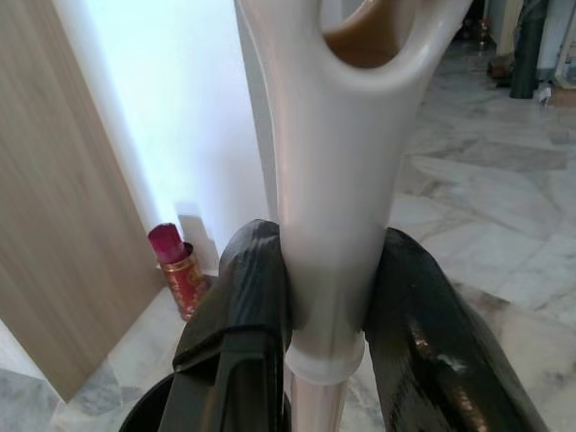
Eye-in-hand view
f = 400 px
Q: As seen in the photo, which lies farther from the camera: the spot at x=239, y=57 or the spot at x=89, y=293?
A: The spot at x=89, y=293.
Q: Find the distance between the spot at x=313, y=138 and the camera.
A: Around 61 mm.
Q: Estimate how far from the lens the spot at x=167, y=135 is.
A: Around 974 mm.
Q: Find the depth of the spot at x=114, y=371.
A: Around 1046 mm.
Q: dist the spot at x=313, y=138 to the spot at x=239, y=57?
A: Around 818 mm.
Q: camera to the spot at x=130, y=147 distance pls
A: Around 1042 mm.
